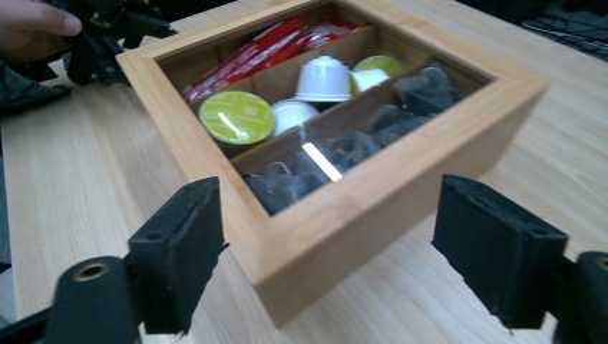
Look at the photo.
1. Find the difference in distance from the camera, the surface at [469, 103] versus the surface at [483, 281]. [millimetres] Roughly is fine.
My estimate is 122 millimeters.
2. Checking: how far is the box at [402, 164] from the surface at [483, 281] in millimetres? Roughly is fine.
They're about 98 millimeters apart.
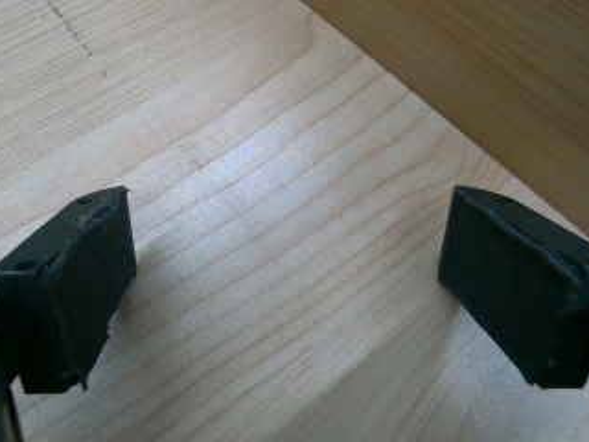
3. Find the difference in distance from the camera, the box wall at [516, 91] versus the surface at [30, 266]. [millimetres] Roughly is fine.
My estimate is 43 millimeters.
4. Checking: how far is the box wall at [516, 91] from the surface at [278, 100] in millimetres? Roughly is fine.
They're about 63 millimeters apart.
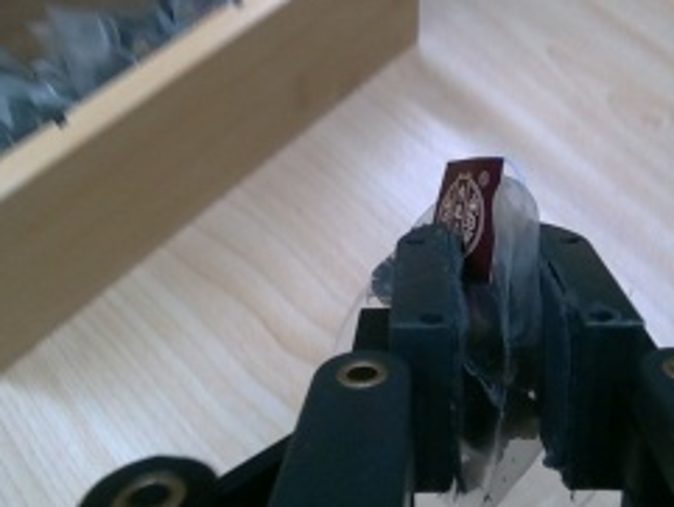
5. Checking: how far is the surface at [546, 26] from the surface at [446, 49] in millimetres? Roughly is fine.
They're about 54 millimeters apart.
